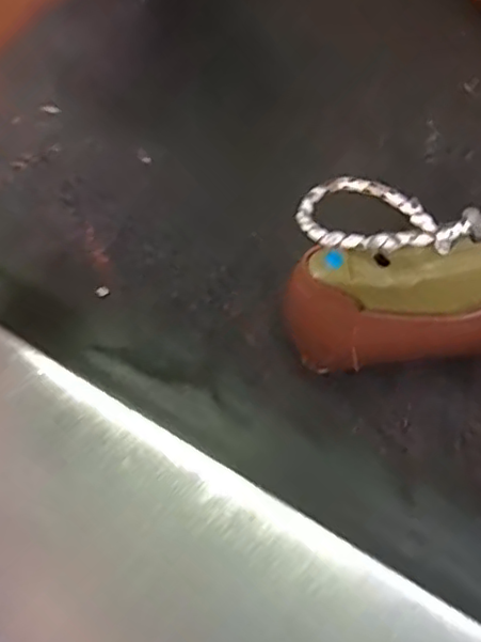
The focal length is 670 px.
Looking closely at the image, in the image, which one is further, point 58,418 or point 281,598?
point 58,418

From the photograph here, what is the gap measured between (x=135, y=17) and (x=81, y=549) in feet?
1.219

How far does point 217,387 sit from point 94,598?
12.9 centimetres

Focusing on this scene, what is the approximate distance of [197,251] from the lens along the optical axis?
417 mm

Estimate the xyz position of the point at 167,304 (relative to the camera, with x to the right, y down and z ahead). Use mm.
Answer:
(-43, -9, 400)

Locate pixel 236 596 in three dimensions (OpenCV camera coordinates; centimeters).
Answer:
(-0.2, 12.1, 28.9)

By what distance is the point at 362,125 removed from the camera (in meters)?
0.451

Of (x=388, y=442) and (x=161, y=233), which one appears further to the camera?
(x=161, y=233)

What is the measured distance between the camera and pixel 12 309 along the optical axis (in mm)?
398

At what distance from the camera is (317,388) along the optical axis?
371 millimetres

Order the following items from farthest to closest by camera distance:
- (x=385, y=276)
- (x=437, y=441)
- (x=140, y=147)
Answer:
(x=140, y=147), (x=437, y=441), (x=385, y=276)

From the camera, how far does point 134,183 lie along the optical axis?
0.438 metres

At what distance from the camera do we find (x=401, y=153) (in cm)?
44.0

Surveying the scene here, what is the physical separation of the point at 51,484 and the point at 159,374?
91 millimetres

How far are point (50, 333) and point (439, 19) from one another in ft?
1.161

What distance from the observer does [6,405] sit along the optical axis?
32.6cm

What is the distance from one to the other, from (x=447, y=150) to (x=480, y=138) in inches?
1.03

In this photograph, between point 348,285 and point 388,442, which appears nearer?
point 348,285

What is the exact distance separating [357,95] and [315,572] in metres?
0.318

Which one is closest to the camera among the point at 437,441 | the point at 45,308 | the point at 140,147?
the point at 437,441

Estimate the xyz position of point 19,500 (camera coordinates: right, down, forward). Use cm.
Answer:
(-10.1, 8.3, 30.9)

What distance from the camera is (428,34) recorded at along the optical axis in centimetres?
48.9

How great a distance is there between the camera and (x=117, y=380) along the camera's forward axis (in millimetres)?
373
